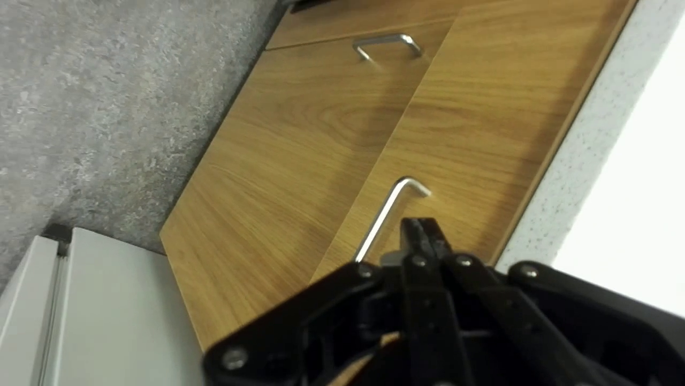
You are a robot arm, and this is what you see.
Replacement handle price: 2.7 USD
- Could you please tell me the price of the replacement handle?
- The replacement handle costs 2.7 USD.
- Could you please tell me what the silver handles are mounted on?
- The wood-grain cabinet fronts
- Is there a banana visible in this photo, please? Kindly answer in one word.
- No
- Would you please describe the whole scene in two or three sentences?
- The tilted view shows wood-grain cabinet fronts with silver handles below a pale speckled countertop edge. A mottled grey floor and part of a white, box-shaped unit are on the left. A black gripper extends into view from the bottom of the photo.
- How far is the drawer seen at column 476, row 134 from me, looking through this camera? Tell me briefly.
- Maybe 11.5 inches.
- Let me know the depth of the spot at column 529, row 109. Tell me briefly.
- 10.5 inches from the camera.
